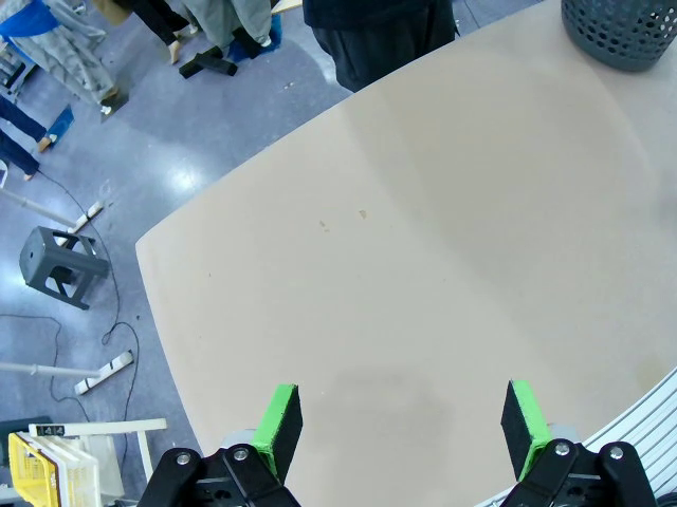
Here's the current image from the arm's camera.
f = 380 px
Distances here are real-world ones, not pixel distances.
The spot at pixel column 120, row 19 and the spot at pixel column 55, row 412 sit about 2.42 m from each other.
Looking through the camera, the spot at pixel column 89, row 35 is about 2.46 m away.
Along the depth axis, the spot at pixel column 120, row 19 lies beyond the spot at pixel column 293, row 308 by 1.24 m.
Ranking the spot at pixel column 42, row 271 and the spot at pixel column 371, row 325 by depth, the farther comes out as the spot at pixel column 42, row 271.
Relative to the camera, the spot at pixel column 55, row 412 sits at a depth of 1.72 m.
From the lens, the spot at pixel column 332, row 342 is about 0.48 m away.
